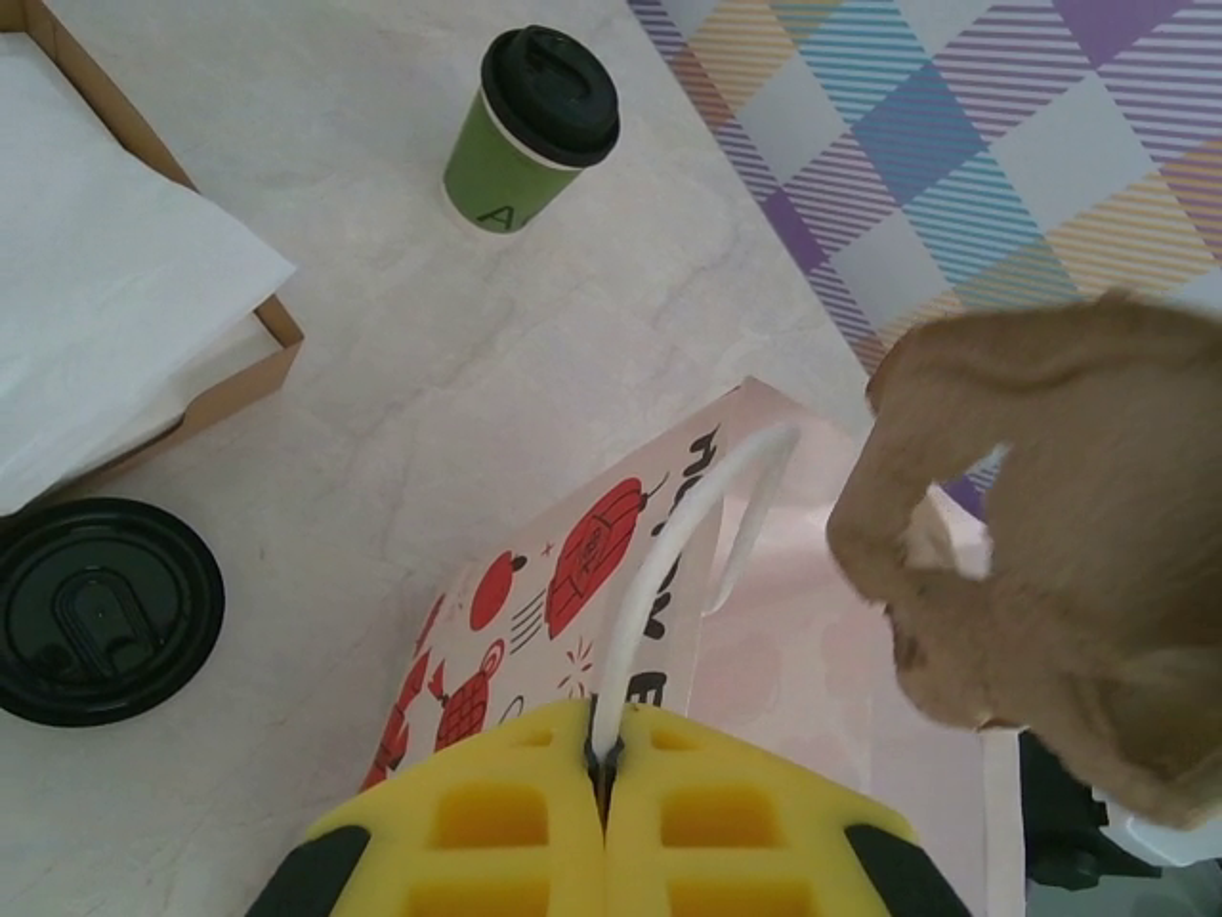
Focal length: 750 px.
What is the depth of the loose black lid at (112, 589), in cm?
29.9
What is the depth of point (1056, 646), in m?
0.11
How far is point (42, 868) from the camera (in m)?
0.29
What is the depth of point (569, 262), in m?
0.55
